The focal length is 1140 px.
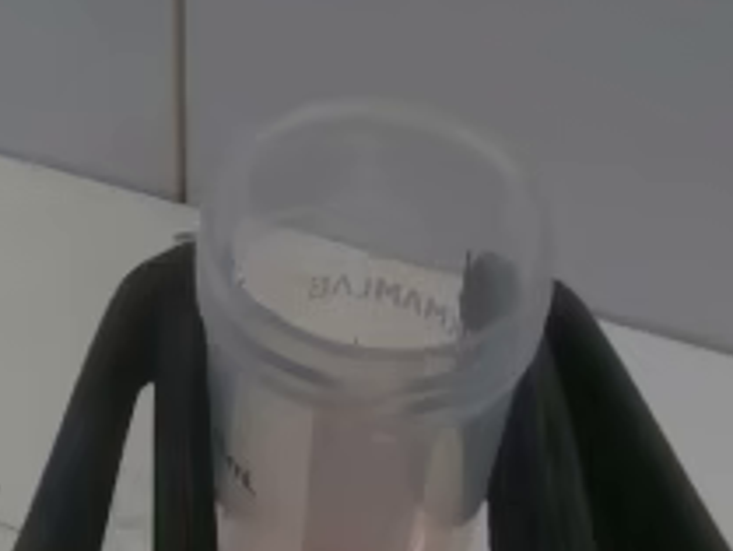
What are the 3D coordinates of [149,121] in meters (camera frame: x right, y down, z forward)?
(-0.079, -0.055, 0.408)

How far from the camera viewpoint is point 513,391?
0.108 m

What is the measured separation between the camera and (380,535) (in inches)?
4.48

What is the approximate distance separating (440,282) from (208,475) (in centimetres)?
3.7

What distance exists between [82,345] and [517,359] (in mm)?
277

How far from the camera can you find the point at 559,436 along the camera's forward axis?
0.101 m

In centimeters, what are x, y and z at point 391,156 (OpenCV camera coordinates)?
(0.2, -1.2, 12.3)

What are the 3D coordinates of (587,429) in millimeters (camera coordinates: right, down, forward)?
(19, 14, 102)

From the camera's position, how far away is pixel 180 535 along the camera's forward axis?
0.296 feet

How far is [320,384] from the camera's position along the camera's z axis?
0.101m

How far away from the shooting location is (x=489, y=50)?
0.356 meters

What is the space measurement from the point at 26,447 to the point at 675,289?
0.699 ft

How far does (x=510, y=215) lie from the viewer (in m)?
0.117

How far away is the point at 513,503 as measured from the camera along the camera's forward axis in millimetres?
105

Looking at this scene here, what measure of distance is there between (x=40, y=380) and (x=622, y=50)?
0.658 feet

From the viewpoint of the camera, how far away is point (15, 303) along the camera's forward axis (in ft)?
1.226
